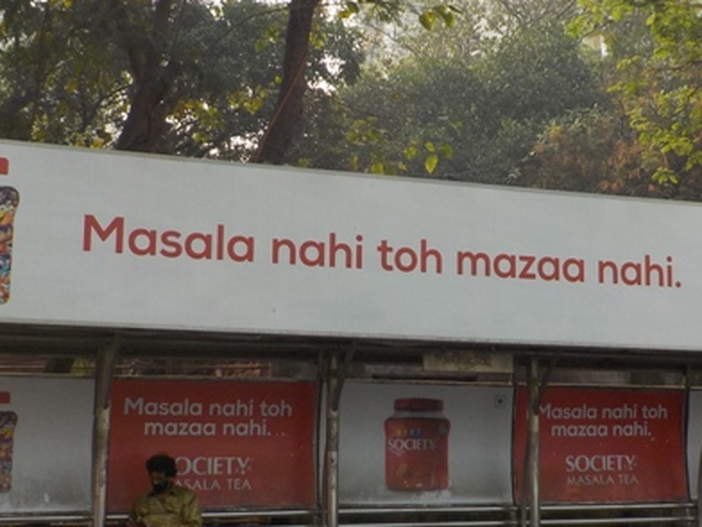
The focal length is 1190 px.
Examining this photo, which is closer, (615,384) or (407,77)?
(615,384)

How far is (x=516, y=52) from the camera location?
30.6 metres

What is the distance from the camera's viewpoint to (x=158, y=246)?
7826 mm

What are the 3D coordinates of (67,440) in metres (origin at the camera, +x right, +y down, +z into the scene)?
(-2.05, 1.28, 8.67)

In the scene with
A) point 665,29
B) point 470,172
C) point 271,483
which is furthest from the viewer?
point 470,172

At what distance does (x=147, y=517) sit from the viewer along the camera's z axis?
27.8ft

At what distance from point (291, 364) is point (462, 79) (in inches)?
861

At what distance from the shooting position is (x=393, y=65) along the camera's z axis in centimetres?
3348

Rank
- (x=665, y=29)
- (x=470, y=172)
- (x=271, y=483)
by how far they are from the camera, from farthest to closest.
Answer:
(x=470, y=172) > (x=665, y=29) > (x=271, y=483)

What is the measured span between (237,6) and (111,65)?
9431 mm

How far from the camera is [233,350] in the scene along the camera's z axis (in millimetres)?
9007

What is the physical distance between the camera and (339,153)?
23.0m

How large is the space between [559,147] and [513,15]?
1076 centimetres

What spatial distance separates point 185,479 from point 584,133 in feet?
60.1

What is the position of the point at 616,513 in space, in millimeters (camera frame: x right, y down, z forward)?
(2595, 2437, 11478)

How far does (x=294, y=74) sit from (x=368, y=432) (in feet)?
14.3

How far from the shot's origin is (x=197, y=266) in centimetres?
792

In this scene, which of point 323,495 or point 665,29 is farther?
point 665,29

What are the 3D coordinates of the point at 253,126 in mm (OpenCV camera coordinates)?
(-1806, -2545, 22183)

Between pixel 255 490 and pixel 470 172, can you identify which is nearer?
pixel 255 490

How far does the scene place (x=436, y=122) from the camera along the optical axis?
29586mm

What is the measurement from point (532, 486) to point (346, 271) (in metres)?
2.80

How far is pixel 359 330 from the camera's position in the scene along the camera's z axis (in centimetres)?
824
